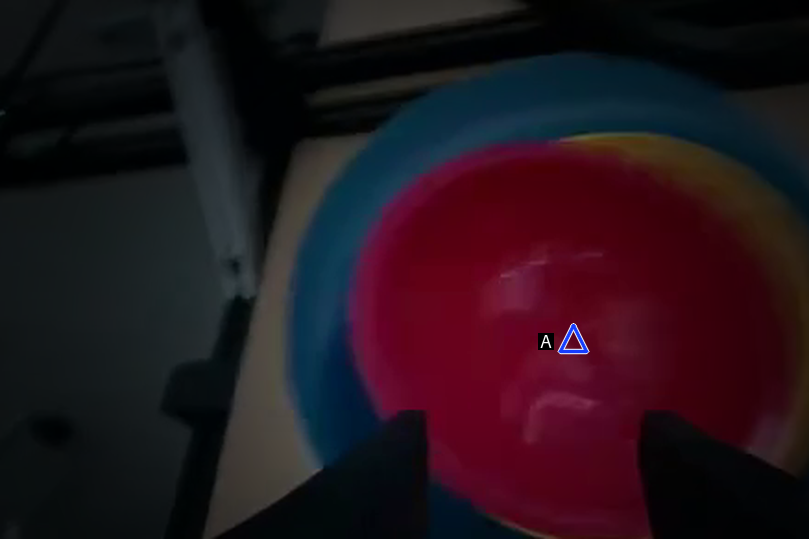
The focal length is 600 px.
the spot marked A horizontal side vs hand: right
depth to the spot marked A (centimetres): 16.1
